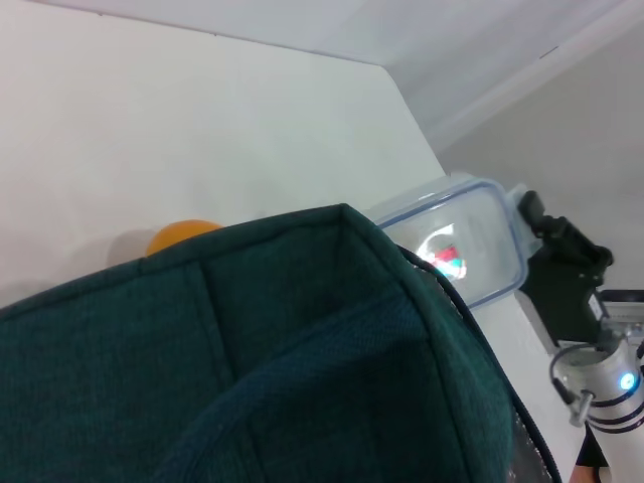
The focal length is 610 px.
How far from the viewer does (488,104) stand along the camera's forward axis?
134.0 centimetres

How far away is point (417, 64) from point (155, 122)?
1.777ft

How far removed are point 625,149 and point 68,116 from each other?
1294 millimetres

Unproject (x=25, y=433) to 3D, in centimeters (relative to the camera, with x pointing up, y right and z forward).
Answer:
(-8.2, -12.6, 26.9)

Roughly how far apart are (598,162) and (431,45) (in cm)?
73.7

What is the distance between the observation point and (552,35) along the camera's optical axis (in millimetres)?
1066

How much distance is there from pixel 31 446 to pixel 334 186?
1.364 feet

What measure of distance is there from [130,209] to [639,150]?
4.213 ft

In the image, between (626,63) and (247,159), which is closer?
(247,159)

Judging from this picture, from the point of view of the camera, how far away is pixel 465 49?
930 millimetres

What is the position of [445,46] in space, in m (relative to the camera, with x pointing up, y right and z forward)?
(0.283, 0.185, 0.882)

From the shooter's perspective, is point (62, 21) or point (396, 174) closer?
point (62, 21)

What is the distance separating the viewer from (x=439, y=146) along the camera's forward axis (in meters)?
1.52

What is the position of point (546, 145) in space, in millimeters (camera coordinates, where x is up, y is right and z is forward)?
(232, 538, 1440)

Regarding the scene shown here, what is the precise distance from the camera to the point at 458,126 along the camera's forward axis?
1414 mm

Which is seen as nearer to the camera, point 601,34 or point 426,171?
point 426,171

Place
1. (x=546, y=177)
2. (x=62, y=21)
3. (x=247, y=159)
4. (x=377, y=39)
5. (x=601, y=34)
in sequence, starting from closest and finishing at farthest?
(x=62, y=21) → (x=247, y=159) → (x=377, y=39) → (x=601, y=34) → (x=546, y=177)

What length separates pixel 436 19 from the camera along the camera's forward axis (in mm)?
773

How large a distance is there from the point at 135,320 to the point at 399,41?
0.61 meters

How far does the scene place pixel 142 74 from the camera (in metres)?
0.48

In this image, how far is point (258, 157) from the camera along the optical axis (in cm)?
54.9

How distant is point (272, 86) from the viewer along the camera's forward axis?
622 millimetres

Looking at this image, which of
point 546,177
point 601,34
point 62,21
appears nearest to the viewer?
point 62,21
